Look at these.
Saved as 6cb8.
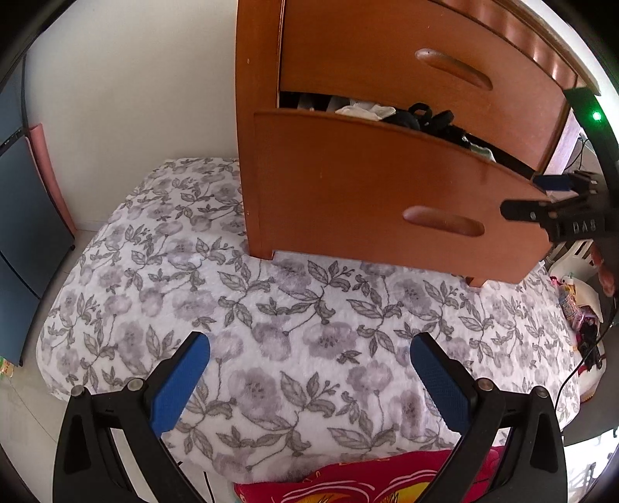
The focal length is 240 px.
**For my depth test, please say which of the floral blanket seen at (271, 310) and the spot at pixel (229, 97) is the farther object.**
spot at pixel (229, 97)

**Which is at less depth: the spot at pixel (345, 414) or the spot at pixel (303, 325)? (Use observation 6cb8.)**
spot at pixel (345, 414)

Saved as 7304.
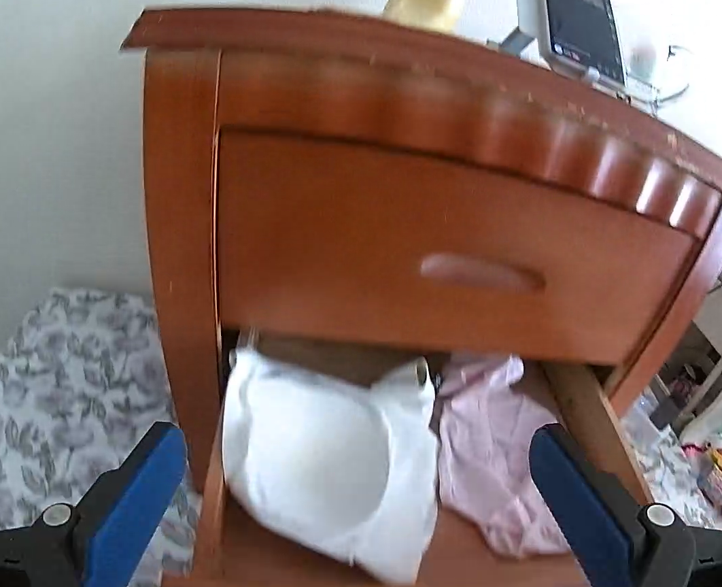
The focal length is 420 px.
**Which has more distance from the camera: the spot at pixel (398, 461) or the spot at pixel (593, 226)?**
spot at pixel (398, 461)

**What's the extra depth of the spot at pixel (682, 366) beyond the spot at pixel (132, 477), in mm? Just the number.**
769

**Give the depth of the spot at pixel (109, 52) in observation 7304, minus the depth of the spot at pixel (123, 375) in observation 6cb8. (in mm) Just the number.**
233

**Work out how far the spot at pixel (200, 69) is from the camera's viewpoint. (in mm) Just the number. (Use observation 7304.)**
191

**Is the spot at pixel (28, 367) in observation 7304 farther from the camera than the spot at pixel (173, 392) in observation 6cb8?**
yep

